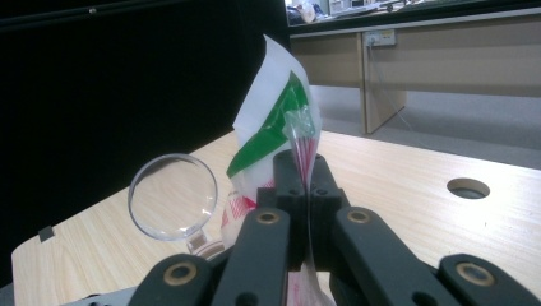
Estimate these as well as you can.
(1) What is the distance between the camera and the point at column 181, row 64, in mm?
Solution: ~1149 mm.
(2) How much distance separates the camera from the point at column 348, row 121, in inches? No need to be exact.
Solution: ~80 in.
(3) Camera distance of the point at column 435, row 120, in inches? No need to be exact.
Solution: ~72 in.
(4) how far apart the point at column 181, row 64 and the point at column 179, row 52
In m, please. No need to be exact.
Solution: ~0.05 m.
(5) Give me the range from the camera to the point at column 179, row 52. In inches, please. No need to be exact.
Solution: ~45 in.
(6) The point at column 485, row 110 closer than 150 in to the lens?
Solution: Yes.
